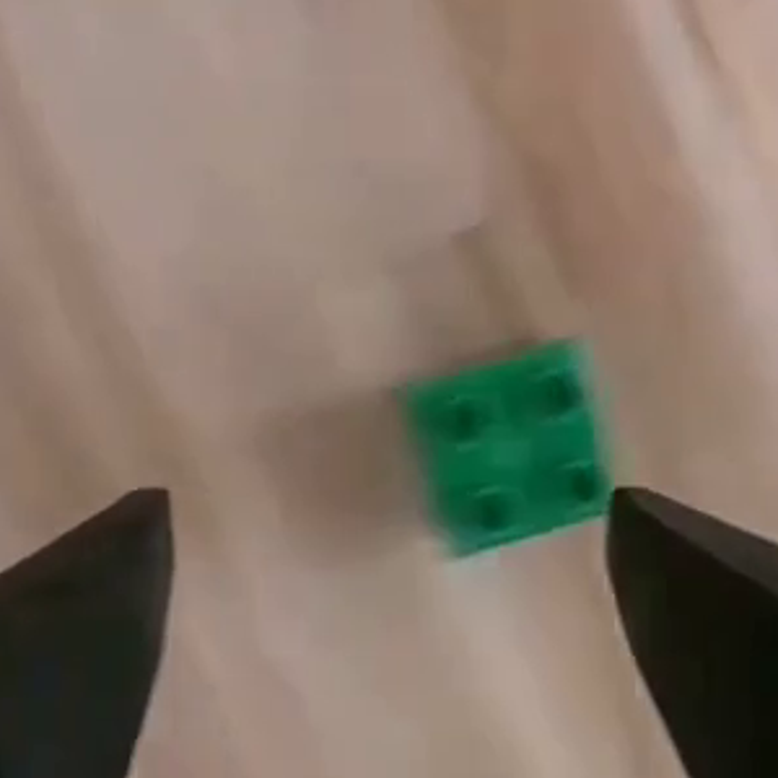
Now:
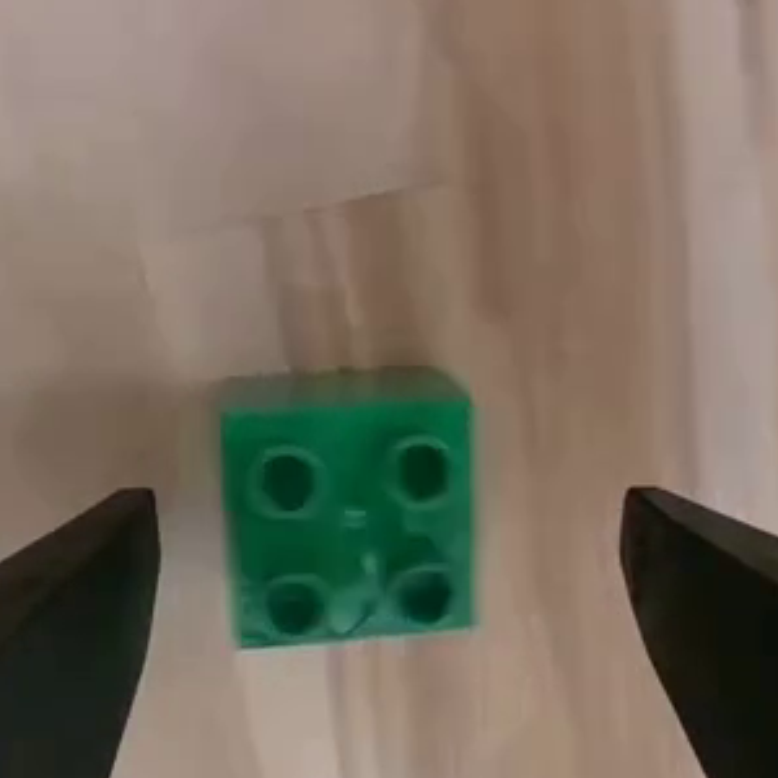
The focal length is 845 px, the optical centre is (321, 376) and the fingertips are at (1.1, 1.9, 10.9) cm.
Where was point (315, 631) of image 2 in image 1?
[512, 524]
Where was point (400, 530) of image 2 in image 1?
[552, 449]
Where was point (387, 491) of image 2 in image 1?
[535, 421]
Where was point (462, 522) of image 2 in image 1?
[594, 433]
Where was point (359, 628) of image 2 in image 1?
[542, 513]
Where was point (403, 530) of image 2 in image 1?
[554, 449]
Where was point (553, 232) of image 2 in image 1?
[600, 224]
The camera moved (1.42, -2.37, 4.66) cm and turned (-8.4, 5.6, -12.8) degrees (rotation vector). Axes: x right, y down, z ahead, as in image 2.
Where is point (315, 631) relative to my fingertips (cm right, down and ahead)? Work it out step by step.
Same point in image 1: (512, 524)
Lens distortion: small
Without the rotation = (512, 524) rotated by (8.4, -5.6, 12.8) degrees = (402, 426)
Parallax in y = 426 - 631 = -205 px
Pixels from centre = 426 - 376 = 50 px
Depth = (focal length * move down - pixels from centre * move ahead) / parallax = (845 * (-2.37) - 50 * 4.66) / (-205) = (-2002.65 - 233) / (-205) = -2235.65 / (-205) = 10.9 cm
Right of the camera = (x - centre x) * depth / focal length = (315 - 321) * 10.9 / 845 = -0.1 cm
Down from the camera = (y - centre y) * depth / focal length = (631 - 376) * 10.9 / 845 = 3.3 cm
From the fingertips = (right, down, depth) - fingertips = (-0.1, 3.3, 10.9) - (1.1, 1.9, 10.9) = (-1.2, 1.4, 0.0) cm
Between the fingers? maybe
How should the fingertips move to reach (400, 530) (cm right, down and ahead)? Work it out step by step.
Same point in image 1: (552, 449)
Lens distortion: small
Without the rotation = (552, 449) rotated by (8.4, -5.6, 12.8) degrees = (457, 365)
Parallax in y = 365 - 530 = -165 px
Pixels from centre = 365 - 376 = -11 px
Depth = (focal length * move down - pixels from centre * move ahead) / parallax = (845 * (-2.37) - (-11) * 4.66) / (-165) = (-2002.65 - (-51.26)) / (-165) = -1951.39 / (-165) = 11.8 cm
Right of the camera = (x - centre x) * depth / focal length = (400 - 321) * 11.8 / 845 = 1.1 cm
Down from the camera = (y - centre y) * depth / focal length = (530 - 376) * 11.8 / 845 = 2.2 cm
From the fingertips = (right, down, depth) - fingertips = (1.1, 2.2, 11.8) - (1.1, 1.9, 10.9) = (0.0, 0.3, 0.9) cm
Between the fingers? maybe
